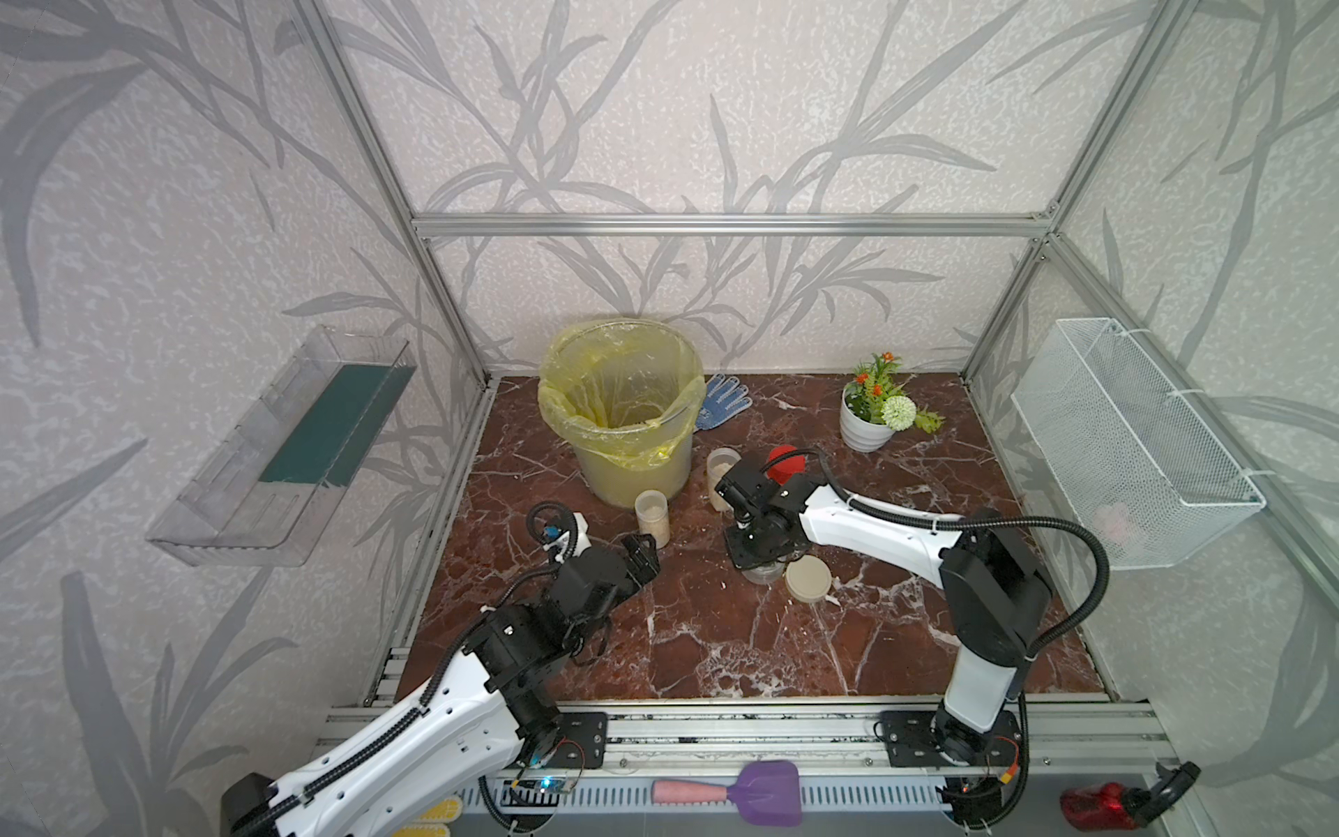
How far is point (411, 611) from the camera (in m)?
0.898
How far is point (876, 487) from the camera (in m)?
1.039
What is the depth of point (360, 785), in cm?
43.7
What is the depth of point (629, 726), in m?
0.775
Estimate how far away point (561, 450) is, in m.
1.098
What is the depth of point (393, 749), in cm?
45.6
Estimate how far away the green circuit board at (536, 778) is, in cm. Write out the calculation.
Edge pixels: (507, 778), (566, 778)
Actual size: about 8.0 cm
Size in pixels = 566 - 507 = 59 px
Focal length: about 510 px
Distance from the camera = focal length * actual size / size in pixels = 510 * 8.0 / 59 = 69.2 cm
